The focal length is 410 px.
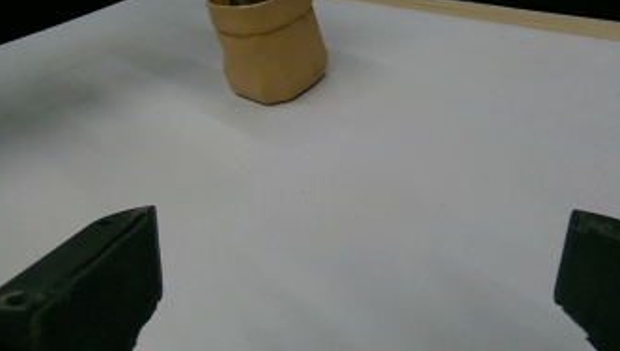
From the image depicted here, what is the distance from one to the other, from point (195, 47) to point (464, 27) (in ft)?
0.899

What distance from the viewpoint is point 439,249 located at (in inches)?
7.65

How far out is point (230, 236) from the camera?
22.4 cm

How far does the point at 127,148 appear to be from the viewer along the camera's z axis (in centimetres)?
31.0

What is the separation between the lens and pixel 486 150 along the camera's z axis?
0.795 ft

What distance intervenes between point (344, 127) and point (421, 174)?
2.80 inches

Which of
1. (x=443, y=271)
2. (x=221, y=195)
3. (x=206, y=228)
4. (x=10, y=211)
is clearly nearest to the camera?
(x=443, y=271)

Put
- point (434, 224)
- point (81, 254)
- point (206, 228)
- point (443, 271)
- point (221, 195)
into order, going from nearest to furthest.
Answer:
point (81, 254)
point (443, 271)
point (434, 224)
point (206, 228)
point (221, 195)

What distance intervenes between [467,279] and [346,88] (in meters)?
0.192

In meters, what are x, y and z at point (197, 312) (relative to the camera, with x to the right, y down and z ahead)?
(-0.053, 0.065, 0.190)

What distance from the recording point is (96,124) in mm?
346

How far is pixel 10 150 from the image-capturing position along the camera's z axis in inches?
13.23

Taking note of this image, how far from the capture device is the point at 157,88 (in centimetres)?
37.9

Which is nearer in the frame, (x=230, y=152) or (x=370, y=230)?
(x=370, y=230)

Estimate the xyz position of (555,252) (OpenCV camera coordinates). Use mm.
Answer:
(112, 36, 182)

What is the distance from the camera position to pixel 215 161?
0.913ft

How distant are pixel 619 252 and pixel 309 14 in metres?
0.281

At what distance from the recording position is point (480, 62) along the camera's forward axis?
32.4 cm

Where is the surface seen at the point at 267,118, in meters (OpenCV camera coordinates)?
(-0.032, -0.043, 0.310)

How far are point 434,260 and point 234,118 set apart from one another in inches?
7.59

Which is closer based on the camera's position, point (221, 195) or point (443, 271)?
point (443, 271)

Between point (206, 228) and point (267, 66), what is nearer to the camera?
point (206, 228)
